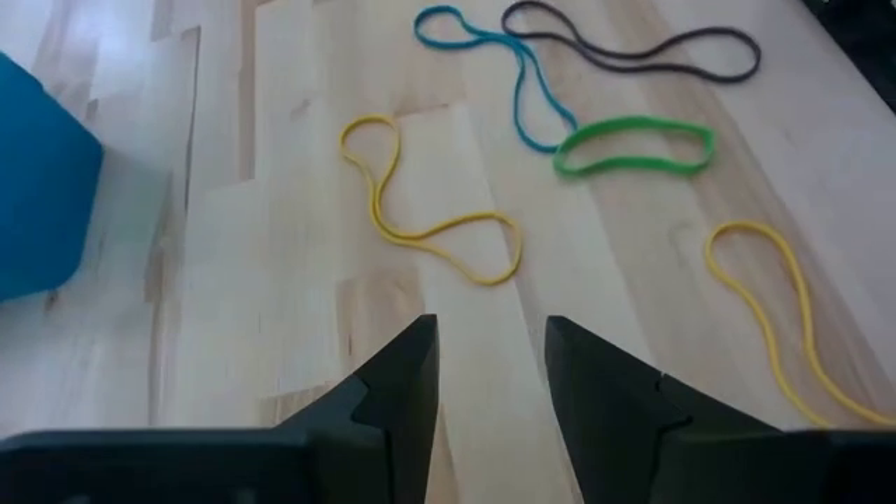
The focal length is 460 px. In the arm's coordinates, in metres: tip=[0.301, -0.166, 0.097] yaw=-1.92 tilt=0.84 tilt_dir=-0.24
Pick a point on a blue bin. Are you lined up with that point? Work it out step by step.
Blue bin: at (51, 151)
Where the gripper would land if it went straight down: (505, 402)
Offset right in the image ≈ -0.250 m
Offset up in the image ≈ 0.140 m
Image right, in the arm's axes = (cos(yaw), sin(yaw)) = (cos(-1.92), sin(-1.92)) = (-0.342, -0.940)
Image up, in the arm's axes = (-sin(yaw), cos(yaw)) = (0.940, -0.342)
Move = offset right × image right + offset up × image up = -0.250 × (-0.342, -0.940) + 0.140 × (0.940, -0.342) = (0.217, 0.187) m
New position = tip + move = (0.301, -0.166) + (0.217, 0.187) = (0.518, 0.021) m
Distance to move = √(0.217² + 0.187²) = 0.286 m
Lined up (within 0.02 m)? 0.286 ≥ 0.02, so no
